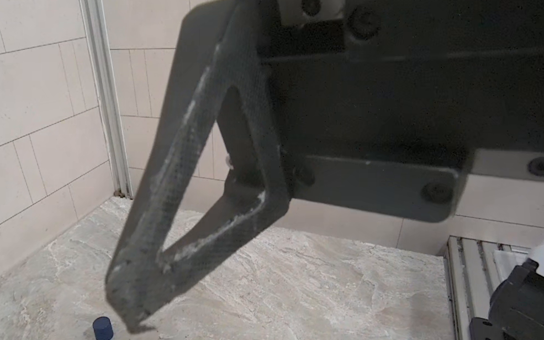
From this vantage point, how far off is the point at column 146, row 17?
76.6cm
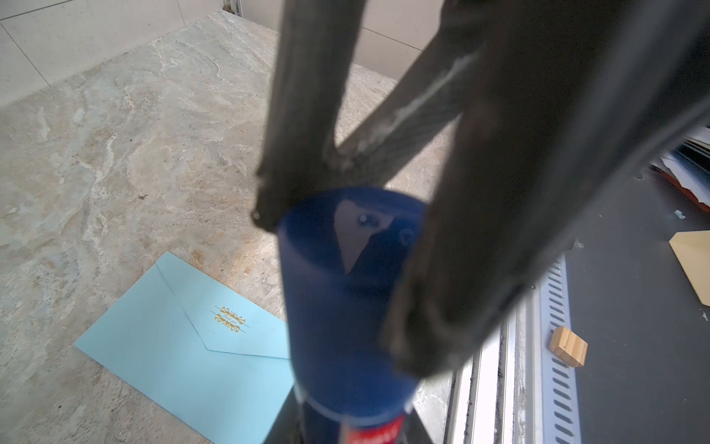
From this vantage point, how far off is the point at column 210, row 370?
24.3cm
